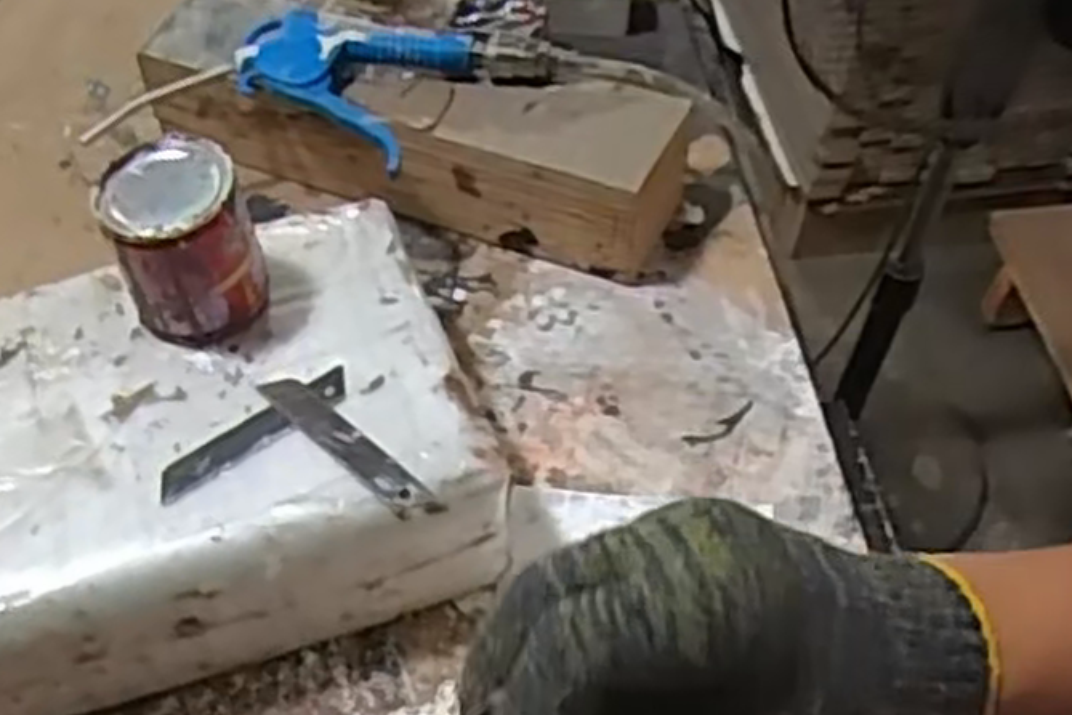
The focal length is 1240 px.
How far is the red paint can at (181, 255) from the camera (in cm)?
58.0
